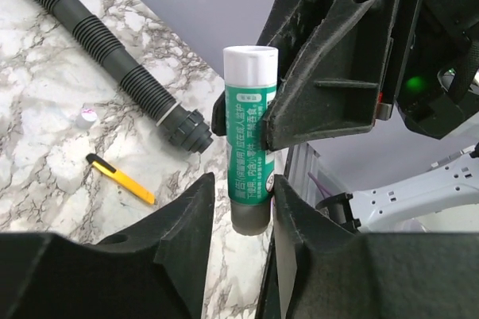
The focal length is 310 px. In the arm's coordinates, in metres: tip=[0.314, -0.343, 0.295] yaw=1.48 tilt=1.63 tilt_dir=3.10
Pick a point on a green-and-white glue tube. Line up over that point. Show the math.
Green-and-white glue tube: at (249, 64)
Going straight down, the gripper lands at: (242, 181)
Gap right in the image ≈ -0.037 m (measured parallel to the ground, though from here the point appears right of the landing spot)
Gap up in the image ≈ 0.004 m
Image right, in the arm's axes = (cos(yaw), sin(yaw)) = (cos(1.48), sin(1.48)) = (0.091, 0.996)
Image up, in the arm's axes = (-sin(yaw), cos(yaw)) = (-0.996, 0.091)
Move = gap right × image right + gap up × image up = -0.037 × (0.091, 0.996) + 0.004 × (-0.996, 0.091) = (-0.007, -0.036) m
Target = tip + move = (0.314, -0.343) + (-0.007, -0.036) = (0.307, -0.379) m
Length of the move = √((-0.007)² + (-0.036)²) = 0.037 m
Lined up before the move (within 0.02 m)? 0.037 ≥ 0.02, so no
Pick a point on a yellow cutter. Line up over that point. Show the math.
Yellow cutter: at (94, 159)
Going straight down, the gripper lands at: (242, 181)
Gap right in the image ≈ -0.032 m
Gap up in the image ≈ 0.168 m
Image right, in the arm's axes = (cos(yaw), sin(yaw)) = (cos(1.48), sin(1.48)) = (0.091, 0.996)
Image up, in the arm's axes = (-sin(yaw), cos(yaw)) = (-0.996, 0.091)
Move = gap right × image right + gap up × image up = -0.032 × (0.091, 0.996) + 0.168 × (-0.996, 0.091) = (-0.170, -0.017) m
Target = tip + move = (0.314, -0.343) + (-0.170, -0.017) = (0.144, -0.360) m
Length of the move = √((-0.170)² + (-0.017)²) = 0.171 m
Lined up before the move (within 0.02 m)? 0.171 ≥ 0.02, so no
